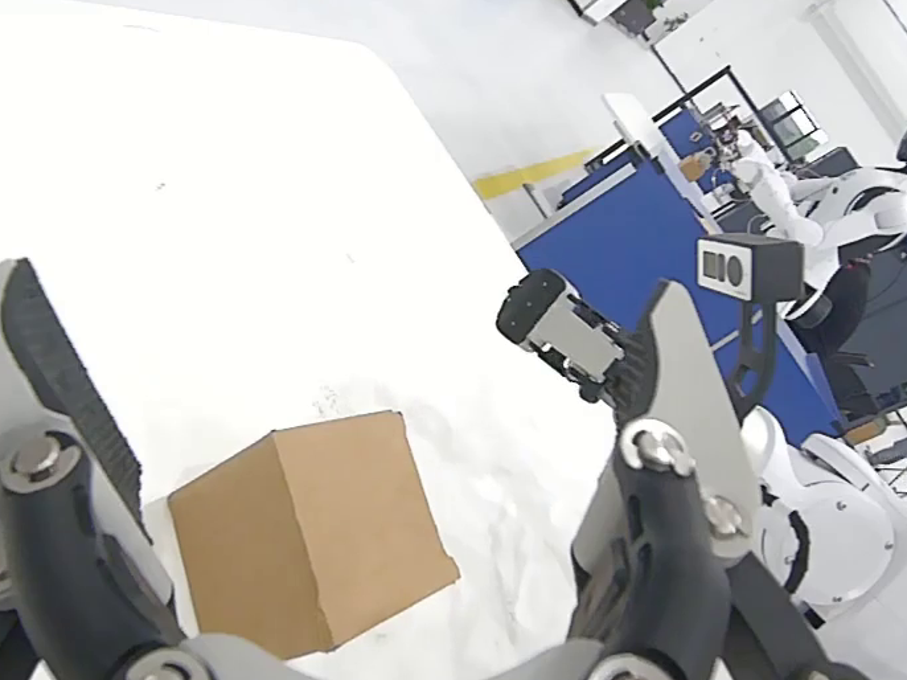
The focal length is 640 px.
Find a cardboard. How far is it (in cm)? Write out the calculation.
Position in the image: (311, 537)
Edges: (267, 435), (343, 641)
Apparent span = √((343 − 267)² + (641 − 435)²) = 220 px
Physical span ≈ 8.4 cm
Distance from the camera = focal length × physical span / apparent span = 640 × 8.4 / 220 = 24.4 cm
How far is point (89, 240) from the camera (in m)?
0.329
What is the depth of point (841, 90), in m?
6.424
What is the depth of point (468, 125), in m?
3.008
